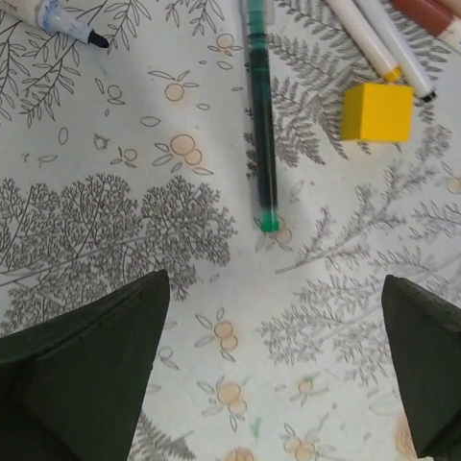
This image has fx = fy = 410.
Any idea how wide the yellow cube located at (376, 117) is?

I'd put it at 3.2 cm.

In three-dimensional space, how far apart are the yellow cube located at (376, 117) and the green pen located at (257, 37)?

Roughly 6.6 cm in a straight line.

